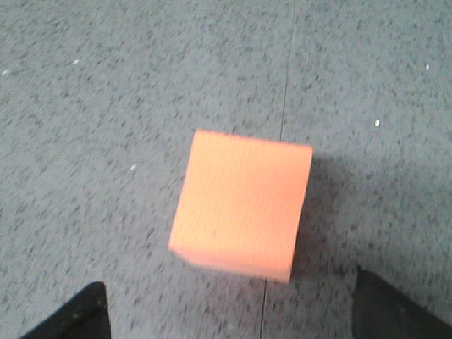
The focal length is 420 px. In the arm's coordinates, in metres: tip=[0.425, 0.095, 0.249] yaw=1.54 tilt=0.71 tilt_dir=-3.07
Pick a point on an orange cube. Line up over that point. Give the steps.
Orange cube: pixel (236, 222)
Going straight down, the gripper lands at: (254, 327)
Offset right in the picture ≈ -0.004 m
Offset up in the picture ≈ 0.045 m
Picture right, in the arm's axes = (cos(yaw), sin(yaw)) = (cos(1.54), sin(1.54)) = (0.031, 1.000)
Picture up, in the arm's axes = (-sin(yaw), cos(yaw)) = (-1.000, 0.031)
Move = offset right * picture right + offset up * picture up = -0.004 * (0.031, 1.000) + 0.045 * (-1.000, 0.031) = (-0.045, -0.003) m
Goal = tip + move = (0.425, 0.095) + (-0.045, -0.003) = (0.380, 0.092) m
Length of the move = sqrt((-0.045)^2 + (-0.003)^2) = 0.045 m
Lined up to begin with (within 0.02 m)? 0.045 >= 0.02, so no
